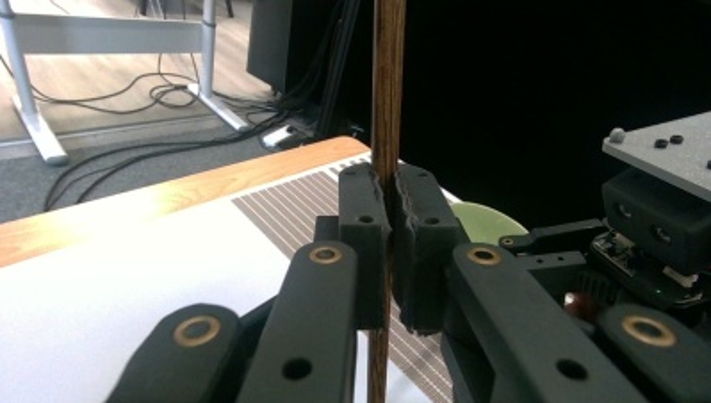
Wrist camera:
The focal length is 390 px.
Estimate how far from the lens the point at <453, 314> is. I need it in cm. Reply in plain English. That's 8.0cm.
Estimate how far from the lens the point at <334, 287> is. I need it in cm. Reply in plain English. That's 6.6cm.
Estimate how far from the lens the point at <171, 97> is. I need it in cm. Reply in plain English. That's 198.6cm.
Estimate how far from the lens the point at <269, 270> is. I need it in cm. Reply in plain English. That's 38.8cm.
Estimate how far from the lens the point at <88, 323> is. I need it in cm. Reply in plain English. That's 29.8cm.
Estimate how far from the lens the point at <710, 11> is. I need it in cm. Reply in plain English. That's 87.8cm.
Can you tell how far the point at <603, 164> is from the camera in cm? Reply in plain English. Close to 110.3cm.
